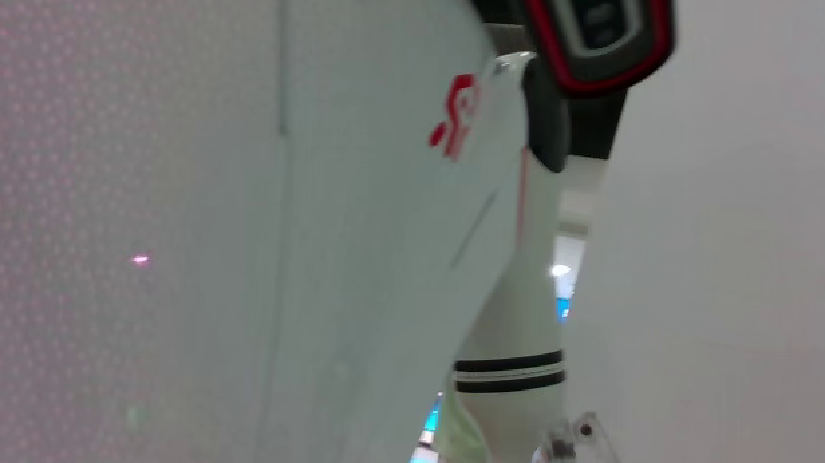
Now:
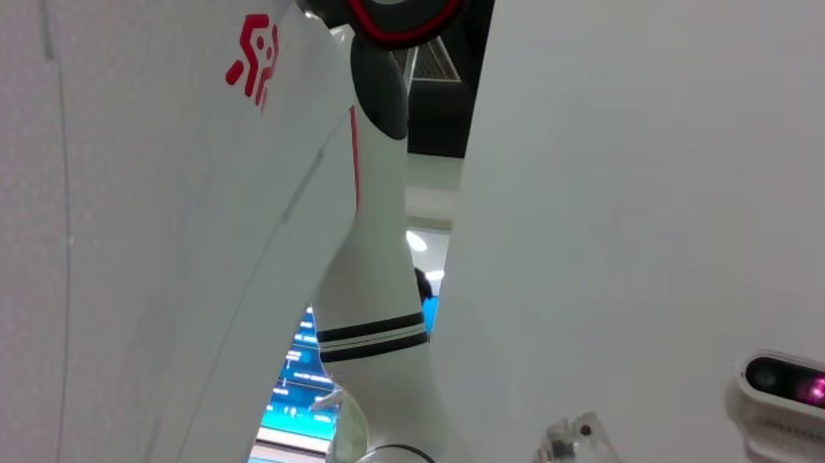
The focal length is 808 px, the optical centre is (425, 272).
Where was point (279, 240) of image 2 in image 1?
[446, 282]
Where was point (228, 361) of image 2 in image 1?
[390, 402]
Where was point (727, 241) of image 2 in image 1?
out of view
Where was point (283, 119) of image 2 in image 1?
[467, 169]
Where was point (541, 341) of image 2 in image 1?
[673, 378]
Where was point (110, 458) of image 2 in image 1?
out of view
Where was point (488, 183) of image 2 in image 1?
[632, 208]
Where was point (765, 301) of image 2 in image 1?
out of view
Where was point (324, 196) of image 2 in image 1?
[490, 236]
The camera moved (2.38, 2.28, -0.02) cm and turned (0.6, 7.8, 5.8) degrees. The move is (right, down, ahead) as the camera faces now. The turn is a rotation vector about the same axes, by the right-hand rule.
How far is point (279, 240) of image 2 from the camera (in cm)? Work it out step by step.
Match in image 1: (446, 282)
Lens distortion: small
With the camera's turn undone = (446, 282) rotated by (-0.6, -7.8, -5.8) degrees = (337, 294)
Shift in x = 337 - 279 = 58 px
Pixels from centre = 337 - 425 = -88 px
Depth = (focal length * move right - pixels from centre * move ahead) / shift = (808 * 2.38 - (-88) * (-0.02)) / 58 = (1923.04 - 1.76) / 58 = 1921.28 / 58 = 33.1 cm
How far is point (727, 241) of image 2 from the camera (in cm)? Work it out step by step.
Match in image 1: out of view, so can't triangulate
Estimated depth: about 80.5 cm
